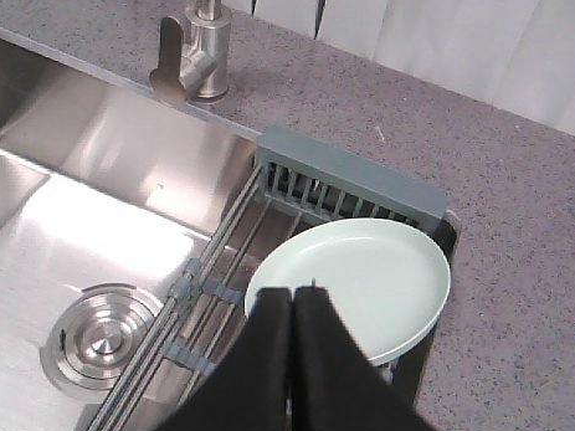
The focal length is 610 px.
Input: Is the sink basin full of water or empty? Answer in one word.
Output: Empty
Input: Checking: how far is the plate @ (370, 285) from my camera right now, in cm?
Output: 56.4 centimetres
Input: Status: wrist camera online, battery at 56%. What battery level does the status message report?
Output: 56%
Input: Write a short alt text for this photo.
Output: A pale plate rests in a rack over a stainless steel sink set in a speckled countertop.
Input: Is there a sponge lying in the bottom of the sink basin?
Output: No, there isn't.
